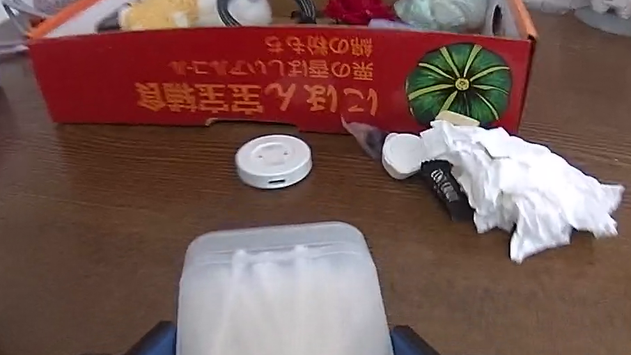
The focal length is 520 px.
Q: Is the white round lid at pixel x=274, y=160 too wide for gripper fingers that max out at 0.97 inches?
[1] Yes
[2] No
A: 1
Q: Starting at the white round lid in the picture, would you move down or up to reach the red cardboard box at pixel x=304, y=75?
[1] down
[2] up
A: 2
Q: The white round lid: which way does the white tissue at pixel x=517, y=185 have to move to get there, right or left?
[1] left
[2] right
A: 1
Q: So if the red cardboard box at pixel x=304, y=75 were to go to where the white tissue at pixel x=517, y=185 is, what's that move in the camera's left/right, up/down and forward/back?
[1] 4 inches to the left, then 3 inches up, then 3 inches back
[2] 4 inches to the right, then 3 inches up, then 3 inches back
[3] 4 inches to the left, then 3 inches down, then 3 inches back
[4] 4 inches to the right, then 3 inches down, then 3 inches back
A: 4
